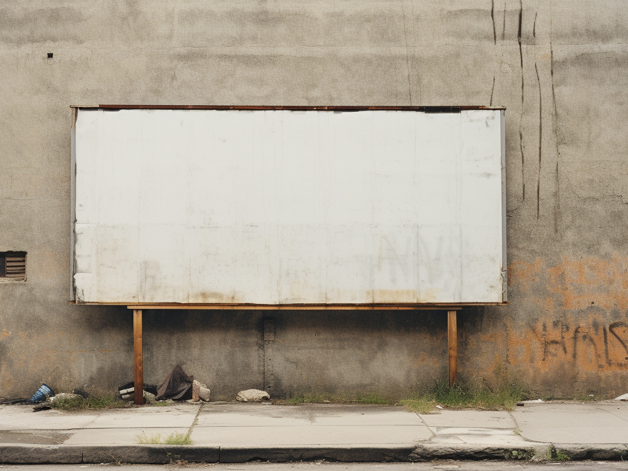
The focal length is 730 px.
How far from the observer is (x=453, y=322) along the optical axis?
10.6 m

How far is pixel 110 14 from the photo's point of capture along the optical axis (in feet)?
35.5

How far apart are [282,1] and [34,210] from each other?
15.9 ft

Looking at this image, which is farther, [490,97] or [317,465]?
[490,97]

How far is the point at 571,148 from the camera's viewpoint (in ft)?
36.7

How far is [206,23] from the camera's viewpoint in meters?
10.9

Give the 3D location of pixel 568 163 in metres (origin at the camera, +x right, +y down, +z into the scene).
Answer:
(3.81, -1.08, 11.18)

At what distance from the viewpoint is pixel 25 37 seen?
1074 cm

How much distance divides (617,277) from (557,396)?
1983 millimetres

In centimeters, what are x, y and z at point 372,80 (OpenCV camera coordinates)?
(87, -233, 1107)

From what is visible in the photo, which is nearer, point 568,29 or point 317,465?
point 317,465

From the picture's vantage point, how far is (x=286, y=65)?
36.0ft

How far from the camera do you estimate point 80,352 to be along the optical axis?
34.9 feet

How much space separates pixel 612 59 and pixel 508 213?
111 inches

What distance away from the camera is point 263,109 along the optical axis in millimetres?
10372

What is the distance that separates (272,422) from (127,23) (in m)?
6.23

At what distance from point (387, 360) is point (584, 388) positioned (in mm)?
2935

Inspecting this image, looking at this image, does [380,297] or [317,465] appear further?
[380,297]

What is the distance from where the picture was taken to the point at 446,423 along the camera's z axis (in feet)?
30.0

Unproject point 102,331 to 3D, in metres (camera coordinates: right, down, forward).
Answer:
(-3.17, 1.43, 10.69)

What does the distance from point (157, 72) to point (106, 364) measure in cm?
446
